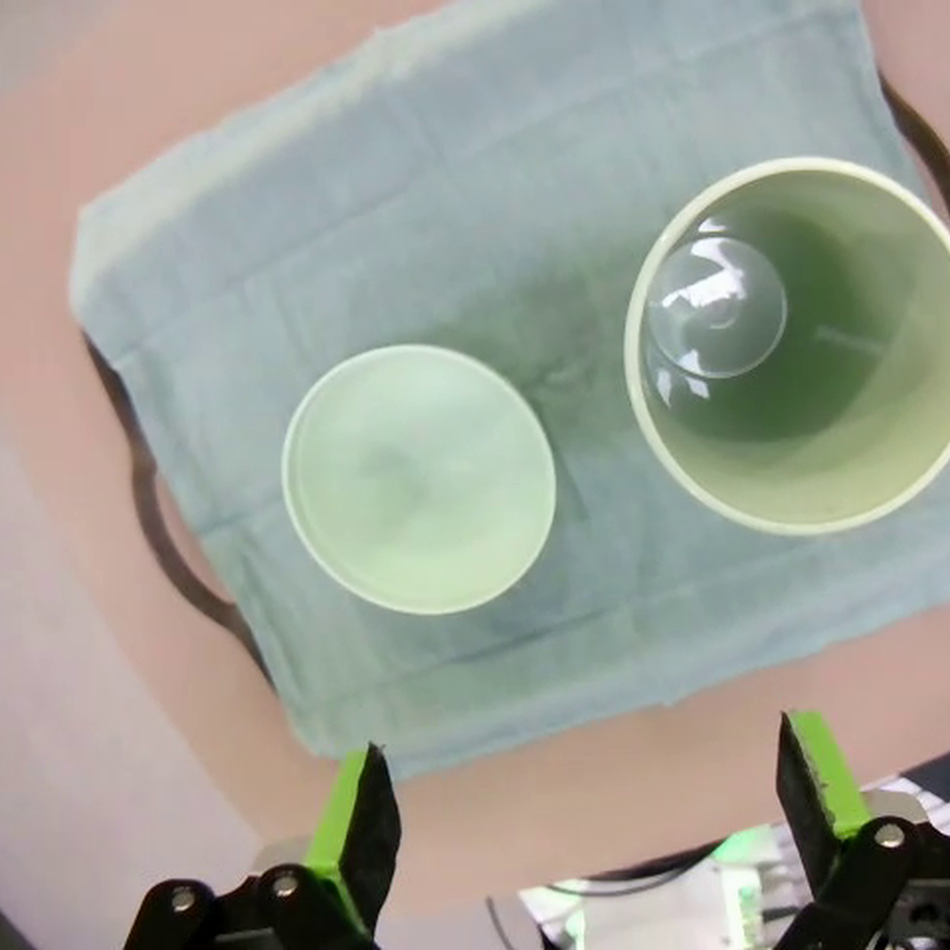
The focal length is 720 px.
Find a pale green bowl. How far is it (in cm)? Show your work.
Position in the image: (420, 485)
Endpoints: (320, 380), (517, 577)
Apparent span = √((517 - 320)² + (577 - 380)²) = 279 px
Real span ≈ 11.4 cm
Depth = focal length · real span / apparent span = 720 · 11.4 / 279 = 29.4 cm
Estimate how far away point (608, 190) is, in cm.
29.0
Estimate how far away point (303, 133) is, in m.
0.276
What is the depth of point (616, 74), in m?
0.273
